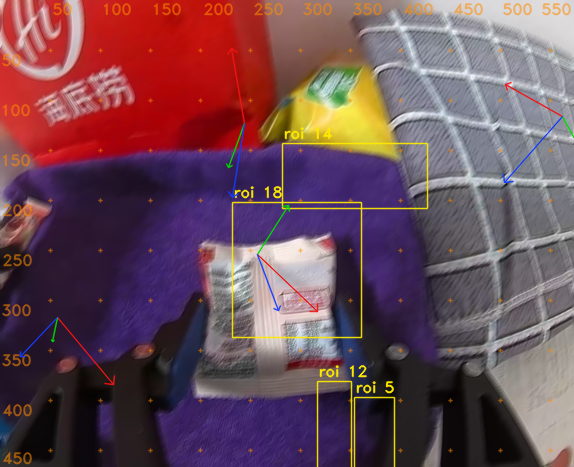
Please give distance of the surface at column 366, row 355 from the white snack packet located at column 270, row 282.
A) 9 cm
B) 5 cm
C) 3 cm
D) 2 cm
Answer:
B
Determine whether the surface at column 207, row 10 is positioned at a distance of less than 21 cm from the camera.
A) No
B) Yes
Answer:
B
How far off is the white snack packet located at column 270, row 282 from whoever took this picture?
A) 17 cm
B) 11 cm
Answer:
B
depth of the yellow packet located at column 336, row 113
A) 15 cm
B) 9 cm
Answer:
A
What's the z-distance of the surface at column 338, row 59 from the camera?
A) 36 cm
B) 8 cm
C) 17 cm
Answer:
C
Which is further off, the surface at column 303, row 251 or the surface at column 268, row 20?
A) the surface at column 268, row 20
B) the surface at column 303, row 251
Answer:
A
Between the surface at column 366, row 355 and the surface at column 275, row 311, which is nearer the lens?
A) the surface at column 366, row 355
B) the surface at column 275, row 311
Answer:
A
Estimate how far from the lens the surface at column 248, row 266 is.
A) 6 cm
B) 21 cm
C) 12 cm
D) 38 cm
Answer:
C
